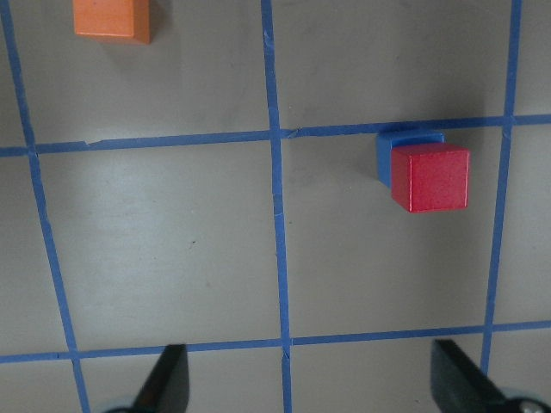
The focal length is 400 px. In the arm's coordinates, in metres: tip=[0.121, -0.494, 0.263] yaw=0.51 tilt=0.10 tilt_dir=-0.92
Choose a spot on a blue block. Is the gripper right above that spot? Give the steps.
Blue block: at (389, 139)
Going straight down, the gripper lands at: (285, 212)
Gap right in the picture ~ 0.094 m
Gap up in the picture ~ 0.077 m
Picture right, in the arm's axes = (cos(yaw), sin(yaw)) = (cos(0.51), sin(0.51)) = (0.873, 0.488)
Picture up, in the arm's axes = (-sin(yaw), cos(yaw)) = (-0.488, 0.873)
Move = gap right * picture right + gap up * picture up = 0.094 * (0.873, 0.488) + 0.077 * (-0.488, 0.873) = (0.044, 0.113) m
New position = tip + move = (0.121, -0.494) + (0.044, 0.113) = (0.165, -0.381) m
Distance to move = sqrt(0.044**2 + 0.113**2) = 0.121 m
Lined up (within 0.02 m)? 0.121 >= 0.02, so no
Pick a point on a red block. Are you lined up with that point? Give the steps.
Red block: at (429, 171)
Going straight down, the gripper lands at: (285, 212)
Gap right in the picture ~ 0.113 m
Gap up in the picture ~ 0.053 m
Picture right, in the arm's axes = (cos(yaw), sin(yaw)) = (cos(0.51), sin(0.51)) = (0.873, 0.488)
Picture up, in the arm's axes = (-sin(yaw), cos(yaw)) = (-0.488, 0.873)
Move = gap right * picture right + gap up * picture up = 0.113 * (0.873, 0.488) + 0.053 * (-0.488, 0.873) = (0.073, 0.101) m
New position = tip + move = (0.121, -0.494) + (0.073, 0.101) = (0.194, -0.393) m
Distance to move = sqrt(0.073**2 + 0.101**2) = 0.125 m
Lined up (within 0.02 m)? 0.125 >= 0.02, so no
